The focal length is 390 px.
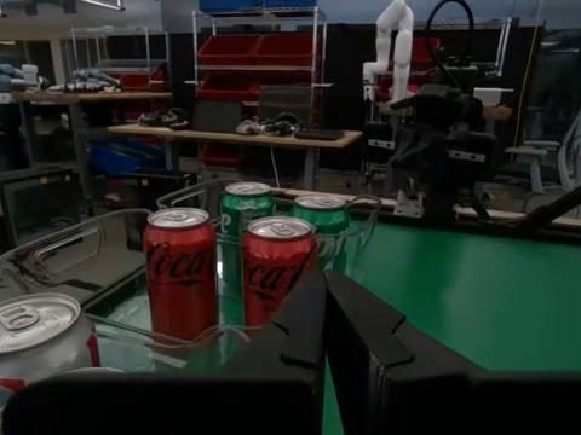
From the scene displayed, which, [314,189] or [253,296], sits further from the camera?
[314,189]

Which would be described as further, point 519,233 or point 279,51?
point 279,51

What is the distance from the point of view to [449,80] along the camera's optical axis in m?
0.58

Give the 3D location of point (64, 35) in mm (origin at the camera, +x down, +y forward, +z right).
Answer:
(-2038, 4315, -2528)

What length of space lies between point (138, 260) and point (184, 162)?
1544 mm

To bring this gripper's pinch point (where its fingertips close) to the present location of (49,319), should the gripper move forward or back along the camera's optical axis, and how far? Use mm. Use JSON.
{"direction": "forward", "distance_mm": 99}

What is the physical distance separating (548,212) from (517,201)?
93.96 inches

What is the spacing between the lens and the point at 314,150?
2.76m

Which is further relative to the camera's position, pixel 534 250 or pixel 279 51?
pixel 279 51

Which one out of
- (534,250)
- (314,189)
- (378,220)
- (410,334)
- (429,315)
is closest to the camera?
(410,334)

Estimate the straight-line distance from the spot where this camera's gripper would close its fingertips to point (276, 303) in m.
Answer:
0.22

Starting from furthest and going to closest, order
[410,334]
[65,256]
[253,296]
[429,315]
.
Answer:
[65,256], [429,315], [253,296], [410,334]

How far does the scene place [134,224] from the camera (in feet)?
8.75

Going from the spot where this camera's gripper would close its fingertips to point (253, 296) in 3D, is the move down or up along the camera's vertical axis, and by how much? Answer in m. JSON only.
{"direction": "down", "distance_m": 0.045}

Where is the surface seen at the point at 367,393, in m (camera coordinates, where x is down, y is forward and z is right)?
(0.031, 0.068, 0.013)

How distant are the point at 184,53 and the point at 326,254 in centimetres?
411.5

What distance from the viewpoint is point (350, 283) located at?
0.308ft

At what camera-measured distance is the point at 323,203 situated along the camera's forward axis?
414 millimetres

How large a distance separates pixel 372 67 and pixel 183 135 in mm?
1388

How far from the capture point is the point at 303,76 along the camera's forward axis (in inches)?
136.74

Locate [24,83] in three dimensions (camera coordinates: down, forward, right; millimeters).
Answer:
(-1164, 3345, -2314)

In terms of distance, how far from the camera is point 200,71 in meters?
3.81

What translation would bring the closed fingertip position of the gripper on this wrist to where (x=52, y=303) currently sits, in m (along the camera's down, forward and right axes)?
(0.030, 0.112, -0.145)

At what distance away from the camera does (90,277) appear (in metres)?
2.30

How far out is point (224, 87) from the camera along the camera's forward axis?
366.3 centimetres

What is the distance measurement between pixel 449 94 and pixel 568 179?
111.99 inches

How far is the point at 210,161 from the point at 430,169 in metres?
3.35
